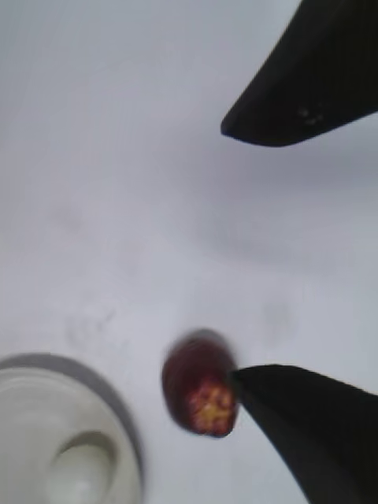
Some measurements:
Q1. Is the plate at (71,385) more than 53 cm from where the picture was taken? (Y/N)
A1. N

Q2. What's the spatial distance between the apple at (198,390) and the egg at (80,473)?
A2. 13.6 cm

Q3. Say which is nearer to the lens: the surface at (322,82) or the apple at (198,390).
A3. the surface at (322,82)

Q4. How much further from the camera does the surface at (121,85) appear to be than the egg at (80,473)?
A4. 5.1 cm

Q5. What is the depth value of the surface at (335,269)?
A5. 37.6 cm

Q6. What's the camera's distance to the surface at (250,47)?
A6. 39.1 cm

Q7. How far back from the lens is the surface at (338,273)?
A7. 37.6 cm

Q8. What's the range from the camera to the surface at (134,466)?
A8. 33.0 cm

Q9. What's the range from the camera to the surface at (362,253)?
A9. 37.8 cm

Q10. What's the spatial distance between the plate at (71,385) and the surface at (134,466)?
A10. 8.7 cm

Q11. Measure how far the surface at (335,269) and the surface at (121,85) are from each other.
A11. 27.6 cm

